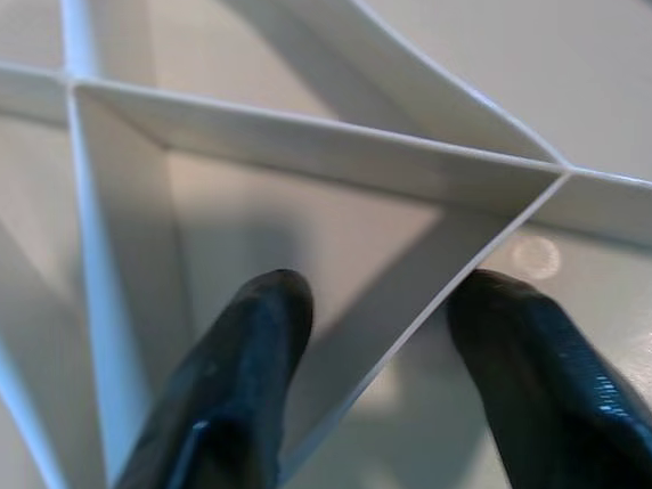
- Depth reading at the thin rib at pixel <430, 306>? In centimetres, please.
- Roughly 8.5 cm
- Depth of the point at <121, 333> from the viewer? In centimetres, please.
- Roughly 9.5 cm
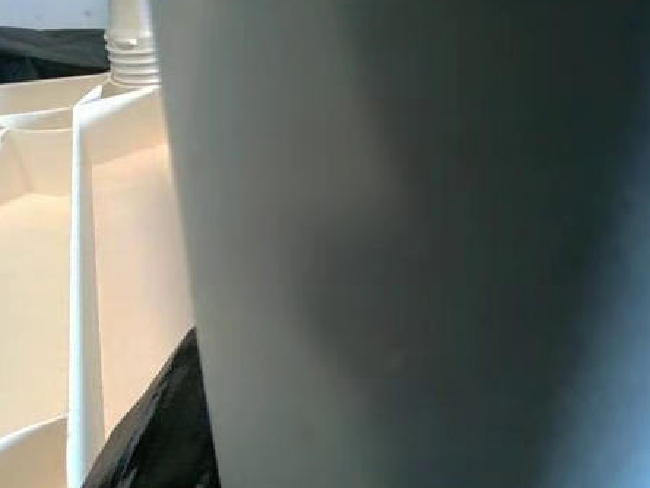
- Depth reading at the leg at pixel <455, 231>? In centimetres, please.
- Roughly 4.5 cm
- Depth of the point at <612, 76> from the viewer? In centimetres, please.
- Roughly 4.0 cm
